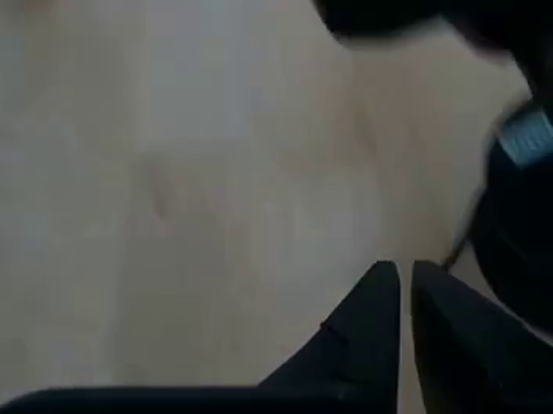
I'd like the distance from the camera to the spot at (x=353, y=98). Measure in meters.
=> 0.190 meters.
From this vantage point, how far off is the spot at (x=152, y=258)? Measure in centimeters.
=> The spot at (x=152, y=258) sits about 17.3 centimeters away.
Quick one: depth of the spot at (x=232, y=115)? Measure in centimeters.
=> 19.7 centimeters from the camera.
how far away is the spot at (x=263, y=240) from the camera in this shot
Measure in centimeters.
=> I'd say 16.8 centimeters.
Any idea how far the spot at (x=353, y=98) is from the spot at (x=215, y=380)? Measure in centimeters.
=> My estimate is 10.8 centimeters.
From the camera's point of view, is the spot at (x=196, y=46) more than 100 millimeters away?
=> yes
